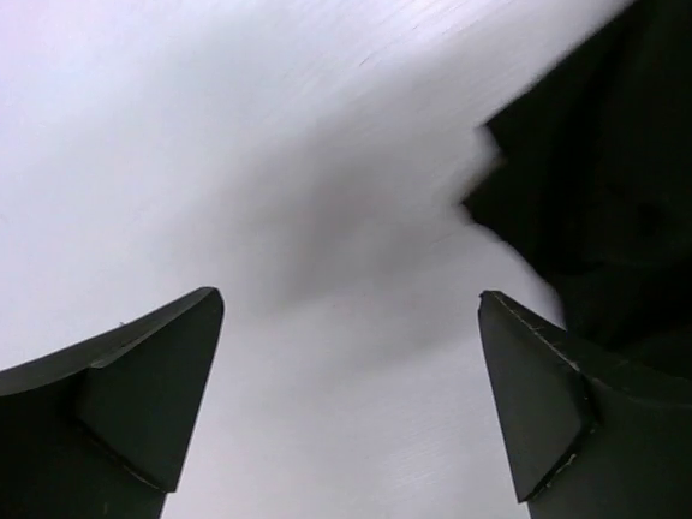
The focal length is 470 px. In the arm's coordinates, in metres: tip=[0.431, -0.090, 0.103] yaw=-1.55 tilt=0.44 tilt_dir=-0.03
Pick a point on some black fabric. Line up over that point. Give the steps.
Black fabric: at (622, 191)
Where the gripper would land: (350, 202)
Offset right in the picture ≈ 0.119 m
Offset up in the picture ≈ 0.013 m
Picture right, in the arm's axes = (cos(yaw), sin(yaw)) = (cos(-1.55), sin(-1.55)) = (0.021, -1.000)
Picture up, in the arm's axes = (-sin(yaw), cos(yaw)) = (1.000, 0.021)
Move = offset right × picture right + offset up × picture up = 0.119 × (0.021, -1.000) + 0.013 × (1.000, 0.021) = (0.015, -0.119) m
Goal = tip + move = (0.431, -0.090) + (0.015, -0.119) = (0.446, -0.209) m
Length of the move = √(0.015² + (-0.119)²) = 0.120 m
Lined up already (within 0.02 m)? 0.120 ≥ 0.02, so no
